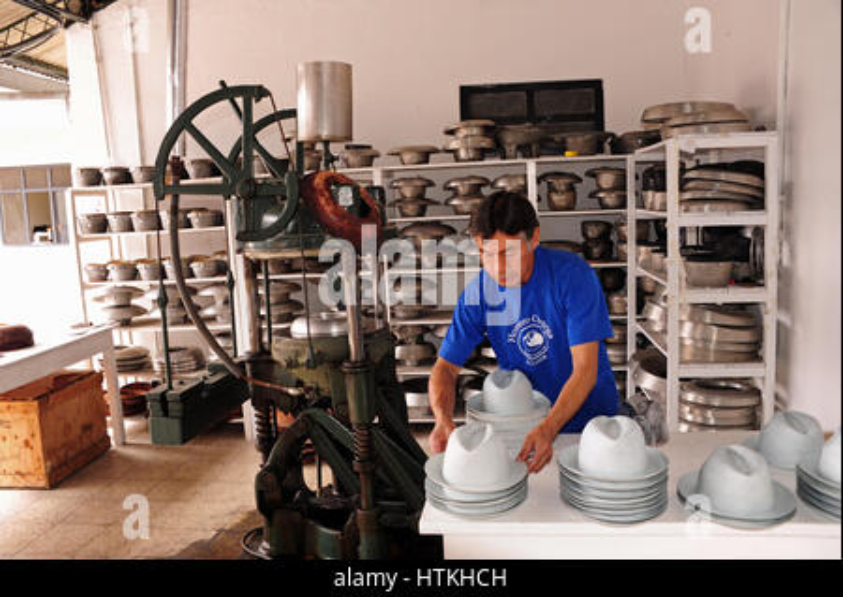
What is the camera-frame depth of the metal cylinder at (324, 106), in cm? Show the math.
Edge pixels: (324, 60), (324, 142)
Actual size across the line of sight ≈ 20.7 cm
Apparent size = 142 - 60 = 82 px
Focal length ≈ 660 px
Distance = focal length * actual size / apparent size = 660 * 20.7 / 82 = 166.6 cm
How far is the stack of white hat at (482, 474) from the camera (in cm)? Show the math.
Edge pixels: (425, 469), (526, 469)
Actual size across the line of sight ≈ 20.3 cm
Apparent size = 526 - 425 = 101 px
Distance = focal length * actual size / apparent size = 660 * 20.3 / 101 = 132.7 cm
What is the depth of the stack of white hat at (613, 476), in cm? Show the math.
Edge pixels: (558, 469), (668, 469)
Actual size across the line of sight ≈ 21.0 cm
Apparent size = 668 - 558 = 110 px
Distance = focal length * actual size / apparent size = 660 * 21.0 / 110 = 126.0 cm
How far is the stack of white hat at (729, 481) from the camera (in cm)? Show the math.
Edge pixels: (676, 495), (795, 495)
Actual size across the line of sight ≈ 21.2 cm
Apparent size = 795 - 676 = 119 px
Distance = focal length * actual size / apparent size = 660 * 21.2 / 119 = 117.6 cm
